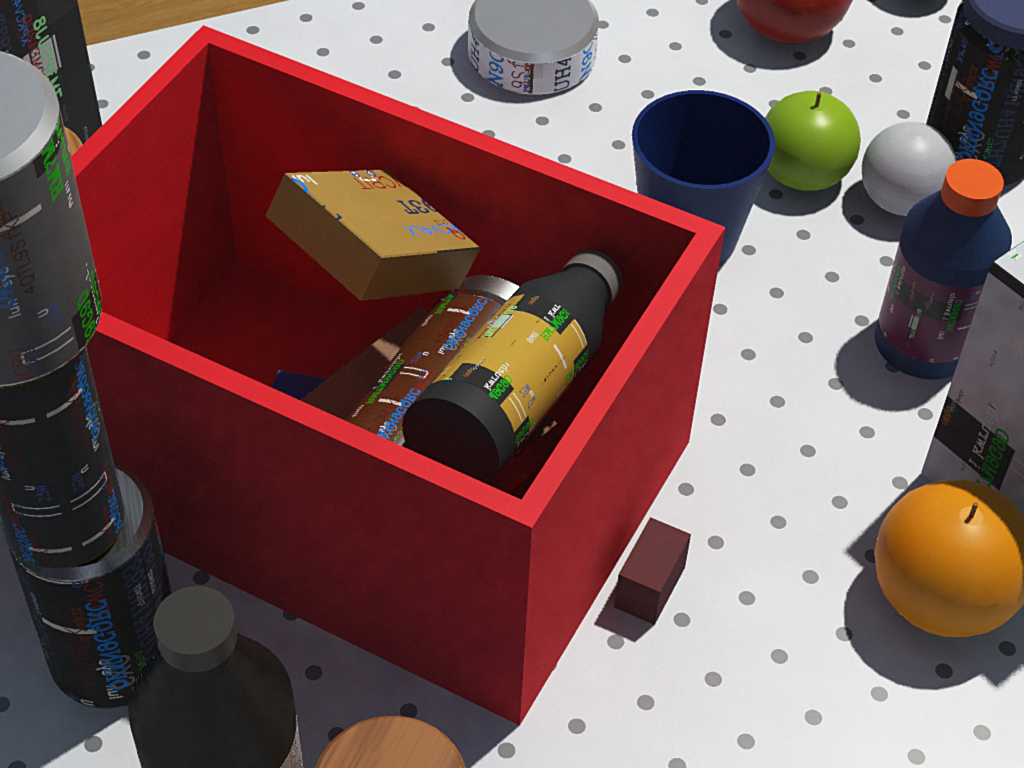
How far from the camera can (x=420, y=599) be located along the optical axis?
2.792 ft

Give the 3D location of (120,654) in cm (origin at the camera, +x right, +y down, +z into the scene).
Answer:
(-18.3, 12.7, 85.3)

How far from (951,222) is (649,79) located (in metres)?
0.295

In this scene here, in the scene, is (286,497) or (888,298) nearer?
(286,497)

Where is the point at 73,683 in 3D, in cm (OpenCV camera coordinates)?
(-21.0, 14.4, 87.4)

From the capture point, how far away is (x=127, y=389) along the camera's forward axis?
84.7 cm

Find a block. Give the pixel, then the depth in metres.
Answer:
(652, 570), 0.914 metres

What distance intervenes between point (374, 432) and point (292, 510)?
0.175 ft

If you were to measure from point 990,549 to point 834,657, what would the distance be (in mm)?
98

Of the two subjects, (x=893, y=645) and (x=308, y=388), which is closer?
(x=893, y=645)

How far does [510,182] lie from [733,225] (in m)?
0.196

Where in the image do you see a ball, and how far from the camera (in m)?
[905, 165], 1.079 m

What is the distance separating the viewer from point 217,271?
3.475ft

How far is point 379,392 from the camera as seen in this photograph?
2.850 ft

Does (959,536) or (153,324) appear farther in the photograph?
(153,324)

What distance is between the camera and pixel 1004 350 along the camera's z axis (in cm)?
89.0

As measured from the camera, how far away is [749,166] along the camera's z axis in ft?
3.522

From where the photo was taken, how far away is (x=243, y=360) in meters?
1.030

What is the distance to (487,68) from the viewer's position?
117.5cm
